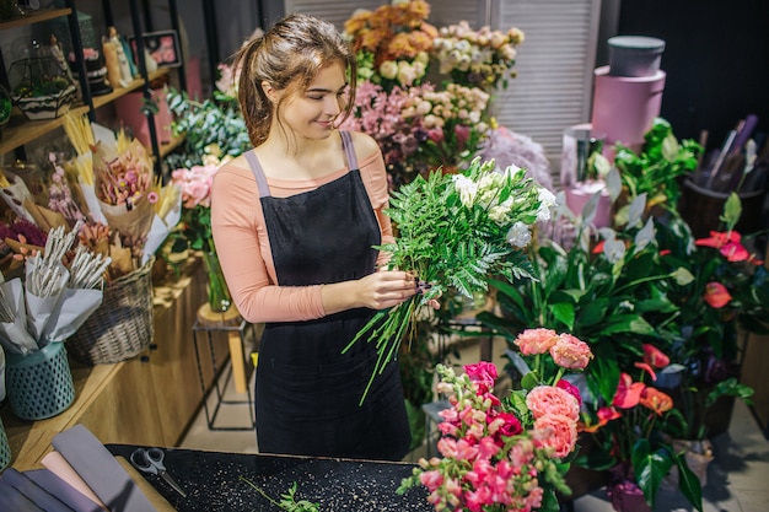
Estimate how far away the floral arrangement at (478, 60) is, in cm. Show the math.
Edges: (434, 40), (524, 40)
True size parallel to the image plane: about 34.6 cm
Size in the image = 524 - 434 = 90 px
Focal length: about 750 px
Depth = focal length * true size / size in the image = 750 * 34.6 / 90 = 288.3 cm
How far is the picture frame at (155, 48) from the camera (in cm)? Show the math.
Edges: (129, 42), (178, 42)
True size parallel to the image plane: about 20.7 cm
Size in the image = 178 - 129 = 49 px
Depth = focal length * true size / size in the image = 750 * 20.7 / 49 = 316.8 cm
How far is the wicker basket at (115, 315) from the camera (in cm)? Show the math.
Edges: (152, 261), (73, 358)
True size parallel to the image plane: about 37.3 cm
Size in the image = sqrt((152 - 73)^2 + (358 - 261)^2) = 125 px
Depth = focal length * true size / size in the image = 750 * 37.3 / 125 = 223.8 cm
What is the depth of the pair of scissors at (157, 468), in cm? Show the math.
Edges: (129, 459), (186, 494)
True size parallel to the image plane: about 12.9 cm
Size in the image = sqrt((186 - 129)^2 + (494 - 459)^2) = 67 px
Depth = focal length * true size / size in the image = 750 * 12.9 / 67 = 144.4 cm
